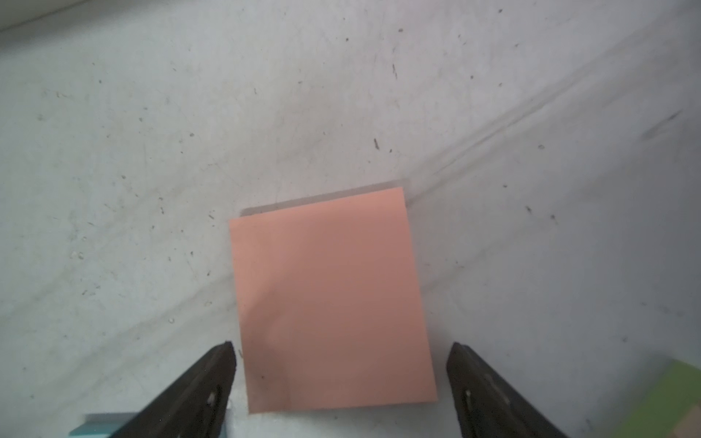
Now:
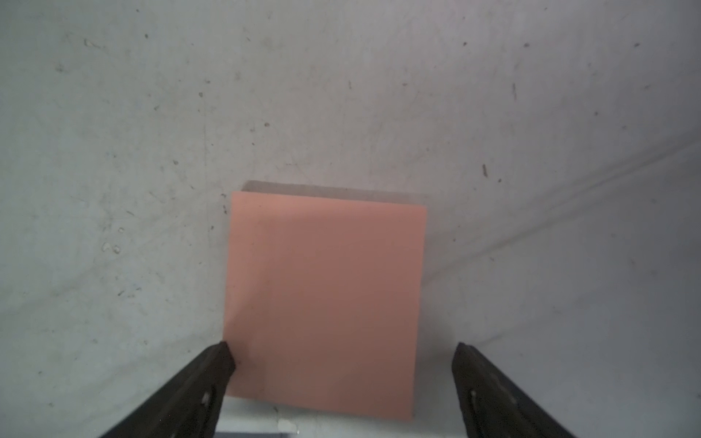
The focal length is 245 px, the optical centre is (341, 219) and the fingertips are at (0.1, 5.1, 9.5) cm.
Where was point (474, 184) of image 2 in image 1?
[368, 157]
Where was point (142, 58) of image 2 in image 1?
[97, 99]
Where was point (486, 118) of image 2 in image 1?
[373, 98]
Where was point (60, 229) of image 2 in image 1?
[39, 244]
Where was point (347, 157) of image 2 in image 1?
[257, 151]
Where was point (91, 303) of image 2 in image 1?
[62, 303]
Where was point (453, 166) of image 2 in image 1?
[348, 144]
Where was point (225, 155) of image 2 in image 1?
[161, 165]
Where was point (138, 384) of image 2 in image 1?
[99, 372]
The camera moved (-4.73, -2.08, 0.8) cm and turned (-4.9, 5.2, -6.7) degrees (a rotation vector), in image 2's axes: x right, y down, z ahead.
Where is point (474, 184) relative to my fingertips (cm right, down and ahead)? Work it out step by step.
In image 1: (368, 157)
Lens distortion: small
Without the rotation = (368, 157) rotated by (4.9, -5.2, 6.7) degrees = (354, 137)
Disparity in x = 354 - 474 = -120 px
Pixels from centre = 354 - 341 = 13 px
Depth = (focal length · move right - pixels from centre · move ahead) / disparity = (245 · (-4.73) - 13 · 0.8) / (-120) = (-1158.85 - 10.4) / (-120) = -1169.25 / (-120) = 9.7 cm
Right of the camera = (x - centre x) · depth / focal length = (474 - 341) · 9.7 / 245 = 5.3 cm
Down from the camera = (y - centre y) · depth / focal length = (184 - 219) · 9.7 / 245 = -1.4 cm
From the fingertips = (right, down, depth) - fingertips = (5.3, -1.4, 9.7) - (0.1, 5.1, 9.5) = (5.2, -6.5, 0.2) cm
Would the fingertips close on that exact spot? no
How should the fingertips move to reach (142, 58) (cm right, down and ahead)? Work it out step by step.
In image 1: (97, 99)
Lens distortion: small
Without the rotation = (97, 99) rotated by (4.9, -5.2, 6.7) degrees = (52, 23)
Disparity in x = 52 - 142 = -90 px
Pixels from centre = 52 - 341 = -289 px
Depth = (focal length · move right - pixels from centre · move ahead) / disparity = (245 · (-4.73) - (-289) · 0.8) / (-90) = (-1158.85 - (-231.2)) / (-90) = -927.65 / (-90) = 10.3 cm
Right of the camera ≈ -8.4 cm
Down from the camera ≈ -6.3 cm
From the fingertips = (right, down, depth) - fingertips = (-8.4, -6.3, 10.3) - (0.1, 5.1, 9.5) = (-8.5, -11.4, 0.8) cm
Would the fingertips close on that exact spot? no
